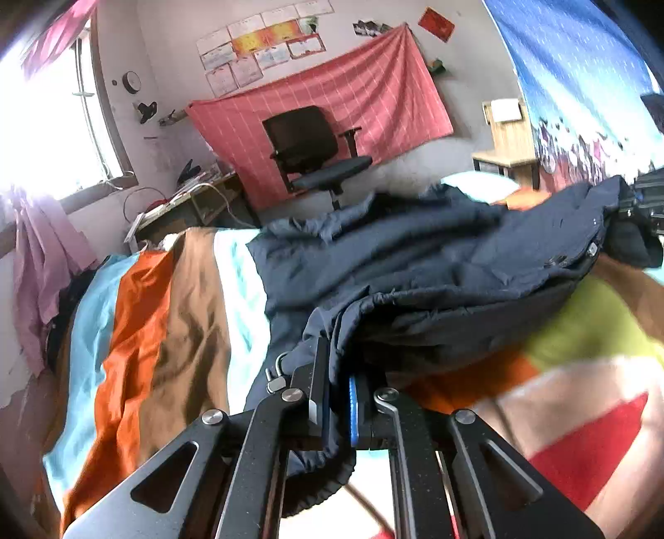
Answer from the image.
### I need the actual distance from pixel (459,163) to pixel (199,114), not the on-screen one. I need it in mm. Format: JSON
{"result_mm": 2181}

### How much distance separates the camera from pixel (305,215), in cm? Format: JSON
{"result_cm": 198.8}

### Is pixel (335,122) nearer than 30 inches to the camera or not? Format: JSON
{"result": false}

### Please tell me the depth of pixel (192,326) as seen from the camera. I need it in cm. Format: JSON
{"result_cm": 45.2}

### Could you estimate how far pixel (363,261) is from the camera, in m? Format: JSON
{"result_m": 0.350}

